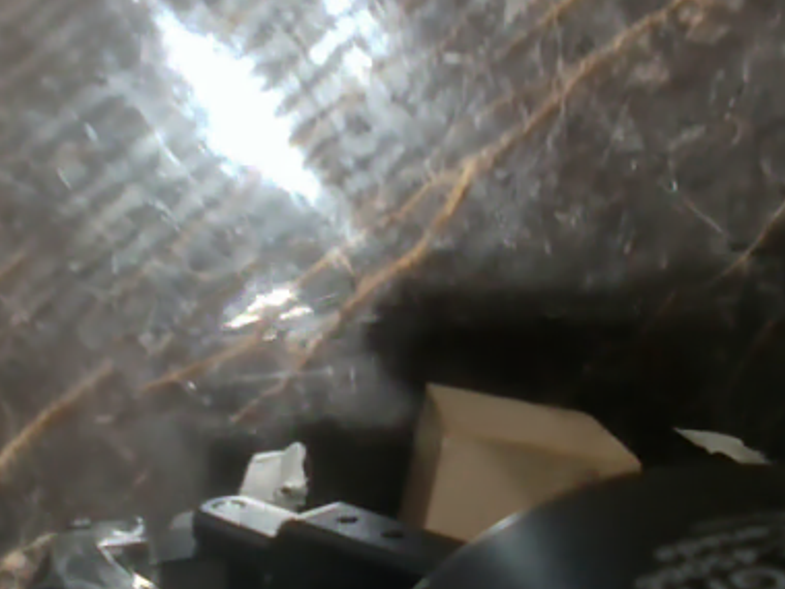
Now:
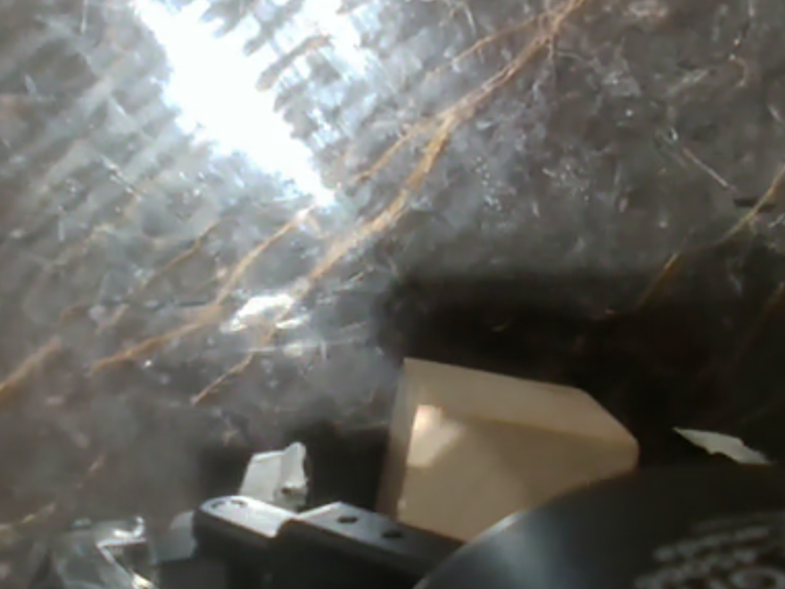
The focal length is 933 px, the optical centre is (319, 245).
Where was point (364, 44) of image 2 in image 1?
[394, 100]
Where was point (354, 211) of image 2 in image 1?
[382, 250]
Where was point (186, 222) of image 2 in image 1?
[229, 258]
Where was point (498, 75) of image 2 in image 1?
[515, 130]
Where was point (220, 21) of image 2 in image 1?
[263, 79]
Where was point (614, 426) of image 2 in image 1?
[618, 448]
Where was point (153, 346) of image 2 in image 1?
[197, 370]
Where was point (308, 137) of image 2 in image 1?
[342, 183]
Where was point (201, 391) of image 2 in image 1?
[239, 411]
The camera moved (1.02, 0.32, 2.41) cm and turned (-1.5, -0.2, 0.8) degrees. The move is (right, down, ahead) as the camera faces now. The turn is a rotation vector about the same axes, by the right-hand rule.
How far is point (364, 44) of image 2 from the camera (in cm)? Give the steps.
Same point in image 1: (394, 100)
Lens distortion: small
Without the rotation = (394, 100) rotated by (1.5, 0.2, -0.8) degrees = (395, 74)
Shift in x = 395 - 364 = 31 px
Pixels from centre = 395 - 319 = 76 px
Depth = (focal length × move right - pixels from centre × move ahead) / shift = (933 × 1.02 - 76 × 2.41) / 31 = (951.66 - 183.16) / 31 = 768.5 / 31 = 24.8 cm
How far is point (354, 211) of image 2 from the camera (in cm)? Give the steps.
Same point in image 1: (382, 250)
Lens distortion: small
Without the rotation = (382, 250) rotated by (1.5, 0.2, -0.8) degrees = (385, 225)
Shift in x = 385 - 354 = 31 px
Pixels from centre = 385 - 319 = 66 px
Depth = (focal length × move right - pixels from centre × move ahead) / shift = (933 × 1.02 - 66 × 2.41) / 31 = (951.66 - 159.06) / 31 = 792.6 / 31 = 25.6 cm
